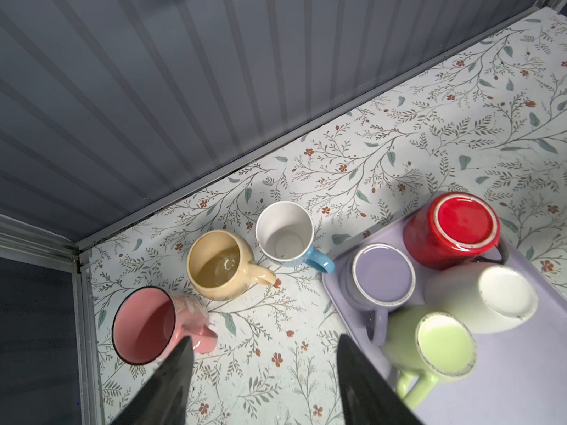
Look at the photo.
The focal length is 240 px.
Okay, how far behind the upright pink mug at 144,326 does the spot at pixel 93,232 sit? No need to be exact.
Seen from the camera, the spot at pixel 93,232 lies further off than the upright pink mug at 144,326 by about 0.16 m.
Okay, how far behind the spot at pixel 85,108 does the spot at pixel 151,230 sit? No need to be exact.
Seen from the camera, the spot at pixel 151,230 lies further off than the spot at pixel 85,108 by about 0.16 m.
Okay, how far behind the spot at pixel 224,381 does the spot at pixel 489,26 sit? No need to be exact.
Seen from the camera, the spot at pixel 489,26 lies further off than the spot at pixel 224,381 by about 0.22 m.
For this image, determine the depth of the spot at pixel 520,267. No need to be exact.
The distance between the lens and the spot at pixel 520,267 is 0.38 m.
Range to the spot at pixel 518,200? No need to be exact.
From where the picture was taken, the spot at pixel 518,200 is about 0.42 m away.
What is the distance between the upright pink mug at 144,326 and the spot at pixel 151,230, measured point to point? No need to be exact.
The 3D distance between the upright pink mug at 144,326 and the spot at pixel 151,230 comes to 0.19 m.
